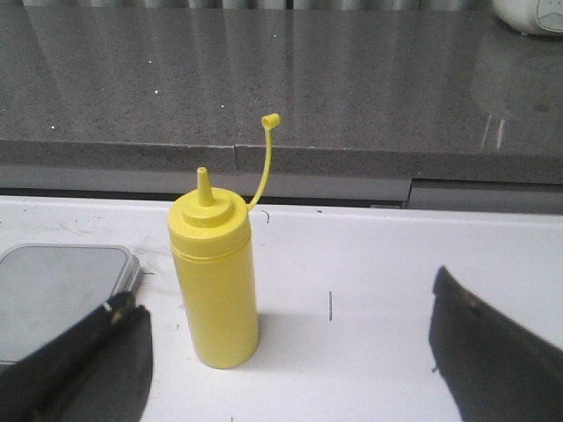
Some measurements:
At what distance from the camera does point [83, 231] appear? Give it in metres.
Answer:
0.551m
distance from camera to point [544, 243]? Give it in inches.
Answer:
20.4in
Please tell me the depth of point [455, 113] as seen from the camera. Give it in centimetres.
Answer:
58.6cm
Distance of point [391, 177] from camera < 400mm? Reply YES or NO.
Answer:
NO
